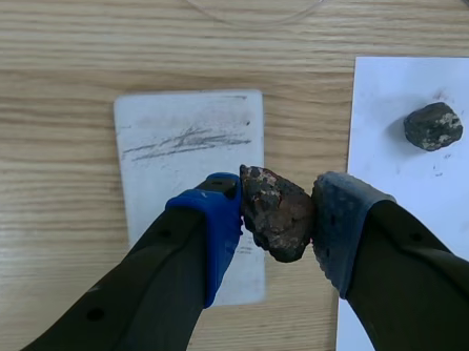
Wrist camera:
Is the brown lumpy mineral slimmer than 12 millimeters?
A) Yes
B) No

B

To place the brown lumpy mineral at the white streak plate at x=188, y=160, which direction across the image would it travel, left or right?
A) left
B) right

A

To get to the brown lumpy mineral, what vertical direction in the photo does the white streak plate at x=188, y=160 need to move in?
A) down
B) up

A

